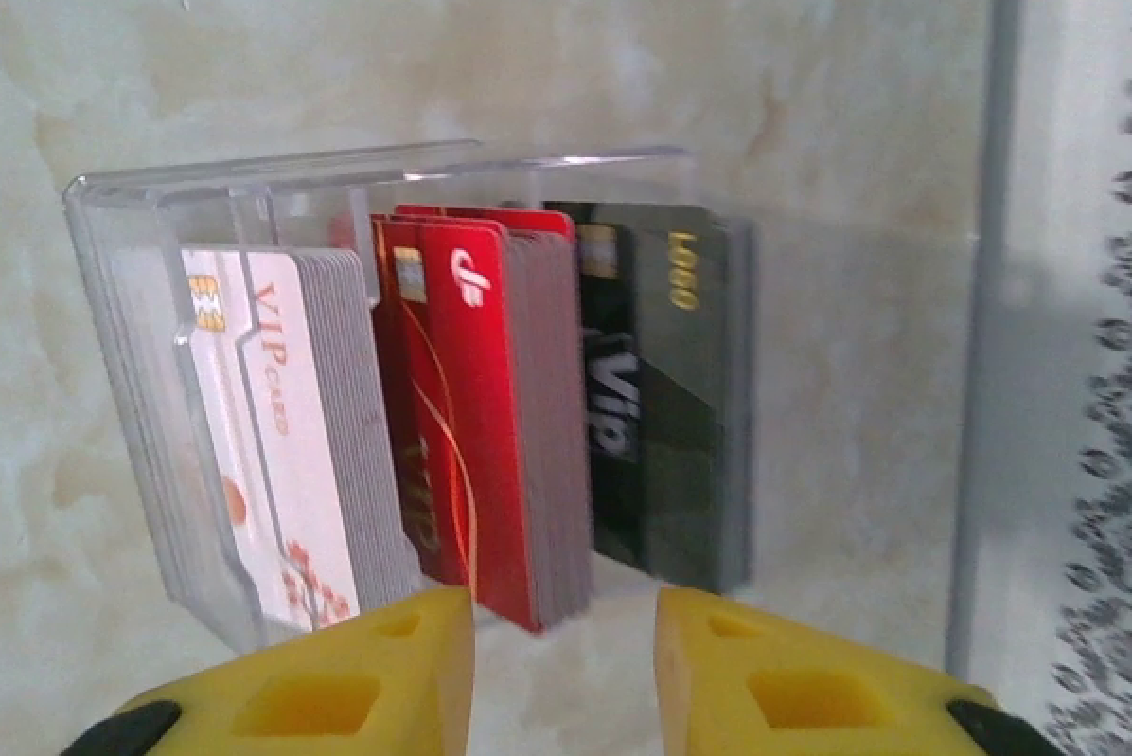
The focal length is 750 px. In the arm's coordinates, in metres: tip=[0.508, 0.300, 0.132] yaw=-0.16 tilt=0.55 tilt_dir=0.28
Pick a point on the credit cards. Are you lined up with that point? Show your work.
Credit cards: at (496, 431)
Spot straight below the gripper: (403, 452)
Offset right in the image ≈ 0.015 m
Offset up in the image ≈ 0.006 m
Image right, in the arm's axes = (cos(yaw), sin(yaw)) = (cos(-0.16), sin(-0.16)) = (0.987, -0.159)
Image up, in the arm's axes = (-sin(yaw), cos(yaw)) = (0.159, 0.987)
Move = offset right × image right + offset up × image up = 0.015 × (0.987, -0.159) + 0.006 × (0.159, 0.987) = (0.016, 0.004) m
Goal = tip + move = (0.508, 0.300) + (0.016, 0.004) = (0.524, 0.304) m
Distance to move = √(0.016² + 0.004²) = 0.016 m
Lined up (within 0.02 m)? 0.016 < 0.02, so yes
